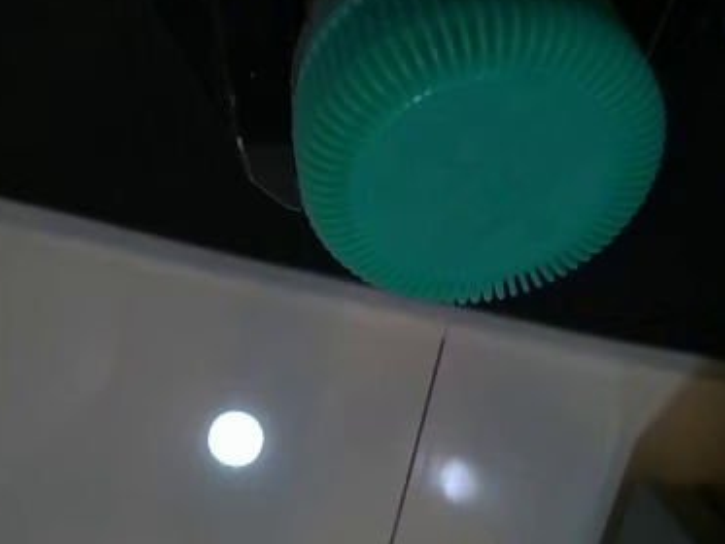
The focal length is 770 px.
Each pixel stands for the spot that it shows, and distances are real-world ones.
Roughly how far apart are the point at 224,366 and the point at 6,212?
0.22 metres

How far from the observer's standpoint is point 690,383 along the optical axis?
0.71 meters

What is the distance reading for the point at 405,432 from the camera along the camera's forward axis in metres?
0.69

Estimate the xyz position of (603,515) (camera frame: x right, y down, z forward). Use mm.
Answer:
(225, 228, 722)

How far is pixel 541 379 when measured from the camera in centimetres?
68.9

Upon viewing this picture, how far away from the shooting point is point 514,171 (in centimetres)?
6.9

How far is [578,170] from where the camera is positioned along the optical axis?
0.07 m

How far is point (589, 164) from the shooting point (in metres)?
0.07

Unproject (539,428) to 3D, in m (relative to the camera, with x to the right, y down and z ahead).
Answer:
(0.160, 0.142, 0.699)

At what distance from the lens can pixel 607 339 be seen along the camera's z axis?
0.69 metres

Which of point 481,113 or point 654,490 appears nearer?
point 481,113

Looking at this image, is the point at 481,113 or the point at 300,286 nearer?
the point at 481,113

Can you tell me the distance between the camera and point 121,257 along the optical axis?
647mm

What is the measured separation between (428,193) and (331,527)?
0.69 m

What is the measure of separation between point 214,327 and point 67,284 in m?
0.13

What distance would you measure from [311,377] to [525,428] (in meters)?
0.20

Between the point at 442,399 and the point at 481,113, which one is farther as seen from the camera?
the point at 442,399

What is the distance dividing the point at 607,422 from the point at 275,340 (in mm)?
310

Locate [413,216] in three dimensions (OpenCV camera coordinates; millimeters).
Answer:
(5, -5, 71)

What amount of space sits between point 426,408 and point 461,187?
0.64 m

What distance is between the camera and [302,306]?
2.181 ft
